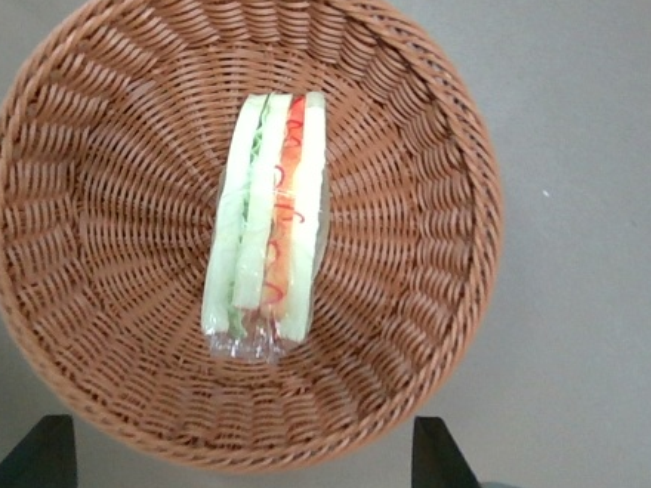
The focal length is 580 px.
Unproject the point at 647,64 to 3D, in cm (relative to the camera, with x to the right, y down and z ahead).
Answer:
(19.7, -11.1, 36.2)

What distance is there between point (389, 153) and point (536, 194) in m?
0.101

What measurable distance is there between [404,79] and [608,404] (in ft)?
0.877

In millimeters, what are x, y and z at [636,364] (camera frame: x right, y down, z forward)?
(211, 82, 402)

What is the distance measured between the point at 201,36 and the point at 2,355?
256 millimetres

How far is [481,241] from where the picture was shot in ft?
1.043

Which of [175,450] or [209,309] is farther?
[175,450]

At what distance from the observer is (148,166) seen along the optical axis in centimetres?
35.2

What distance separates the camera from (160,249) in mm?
358

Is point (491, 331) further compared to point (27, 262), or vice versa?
point (491, 331)

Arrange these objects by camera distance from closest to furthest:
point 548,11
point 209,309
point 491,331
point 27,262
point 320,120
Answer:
point 209,309
point 320,120
point 27,262
point 548,11
point 491,331

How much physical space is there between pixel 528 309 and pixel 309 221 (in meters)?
0.191

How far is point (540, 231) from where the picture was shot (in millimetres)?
381

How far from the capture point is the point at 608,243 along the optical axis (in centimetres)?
38.4

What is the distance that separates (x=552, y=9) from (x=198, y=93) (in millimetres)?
220

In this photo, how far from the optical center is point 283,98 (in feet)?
1.048

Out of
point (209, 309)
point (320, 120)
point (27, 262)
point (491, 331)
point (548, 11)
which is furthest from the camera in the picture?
point (491, 331)

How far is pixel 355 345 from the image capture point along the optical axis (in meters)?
0.376

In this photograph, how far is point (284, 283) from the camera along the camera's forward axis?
0.260 metres

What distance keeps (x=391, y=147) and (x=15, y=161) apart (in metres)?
0.219

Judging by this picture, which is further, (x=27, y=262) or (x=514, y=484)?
(x=514, y=484)

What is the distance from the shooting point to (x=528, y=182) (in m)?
0.374

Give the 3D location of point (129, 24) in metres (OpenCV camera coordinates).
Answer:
(-0.107, -0.120, 0.304)
